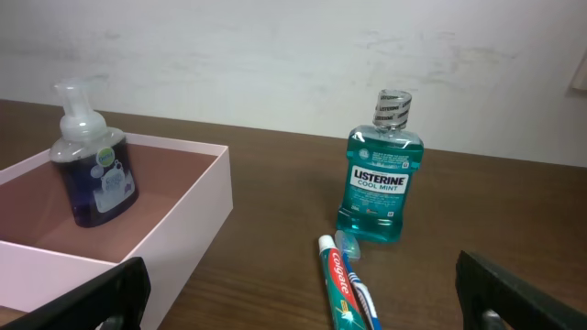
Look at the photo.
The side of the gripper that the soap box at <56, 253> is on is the left.
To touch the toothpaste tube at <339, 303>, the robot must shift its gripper 43 mm right, 150 mm down and 116 mm forward.
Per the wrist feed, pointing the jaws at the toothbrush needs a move down.
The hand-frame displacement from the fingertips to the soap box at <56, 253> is 163 mm left, 70 mm down and 87 mm forward.
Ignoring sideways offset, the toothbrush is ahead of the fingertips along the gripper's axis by 135 mm.
